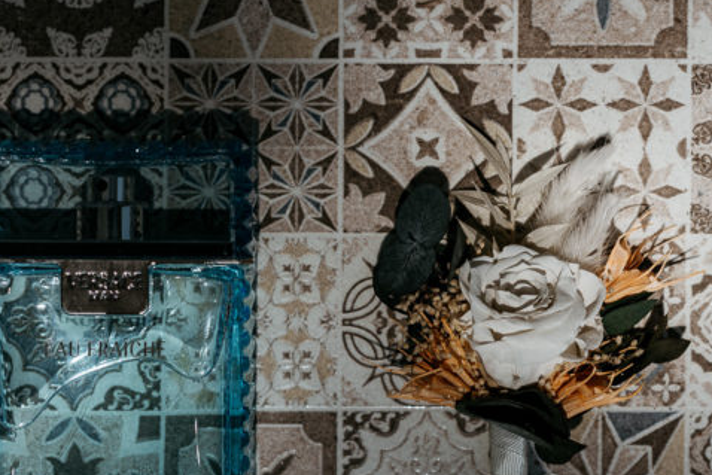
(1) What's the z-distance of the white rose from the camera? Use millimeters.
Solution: 338 millimeters from the camera.
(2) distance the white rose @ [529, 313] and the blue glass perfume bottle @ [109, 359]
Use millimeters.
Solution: approx 142 millimeters
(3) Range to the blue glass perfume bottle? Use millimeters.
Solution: Close to 377 millimeters.
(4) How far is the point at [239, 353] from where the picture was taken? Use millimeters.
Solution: About 381 millimeters from the camera.
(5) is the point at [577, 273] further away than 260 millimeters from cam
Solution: Yep.
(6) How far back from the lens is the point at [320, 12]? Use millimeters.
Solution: About 385 millimeters.
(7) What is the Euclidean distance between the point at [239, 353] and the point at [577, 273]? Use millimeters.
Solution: About 117 millimeters.
